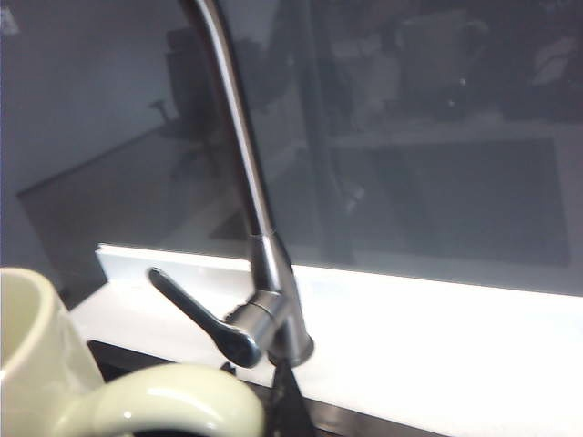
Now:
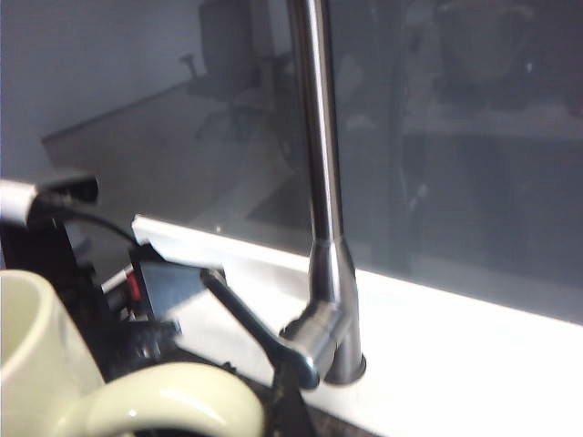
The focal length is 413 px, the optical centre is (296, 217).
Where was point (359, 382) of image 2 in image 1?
[308, 361]
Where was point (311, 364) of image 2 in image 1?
[252, 343]
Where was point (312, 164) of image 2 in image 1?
[237, 167]
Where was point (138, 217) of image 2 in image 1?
[102, 245]
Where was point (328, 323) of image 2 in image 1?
[268, 308]
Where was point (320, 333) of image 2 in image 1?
[260, 316]
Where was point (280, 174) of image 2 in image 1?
[223, 186]
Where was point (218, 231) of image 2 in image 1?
[177, 248]
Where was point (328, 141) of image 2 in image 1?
[247, 147]
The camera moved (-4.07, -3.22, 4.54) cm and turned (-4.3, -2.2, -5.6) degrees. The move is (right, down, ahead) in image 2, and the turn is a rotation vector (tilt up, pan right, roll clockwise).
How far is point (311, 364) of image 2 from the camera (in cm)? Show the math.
Same point in image 1: (252, 343)
Lens distortion: small
Without the rotation = (252, 343) rotated by (4.3, 2.2, 5.6) degrees = (258, 305)
Parallax in y = 305 - 364 = -59 px
Pixels from centre = 305 - 217 = 88 px
Depth = (focal length * move down - pixels from centre * move ahead) / parallax = (413 * (-3.22) - 88 * 4.54) / (-59) = (-1329.86 - 399.52) / (-59) = -1729.38 / (-59) = 29.3 cm
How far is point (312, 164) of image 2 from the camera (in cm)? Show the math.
Same point in image 1: (237, 167)
Lens distortion: small
Without the rotation = (237, 167) rotated by (4.3, 2.2, 5.6) degrees = (259, 131)
Parallax in x = 259 - 312 = -53 px
Pixels from centre = 259 - 296 = -37 px
Depth = (focal length * move right - pixels from centre * move ahead) / parallax = (413 * (-4.07) - (-37) * 4.54) / (-53) = (-1680.91 - (-167.98)) / (-53) = -1512.93 / (-53) = 28.5 cm
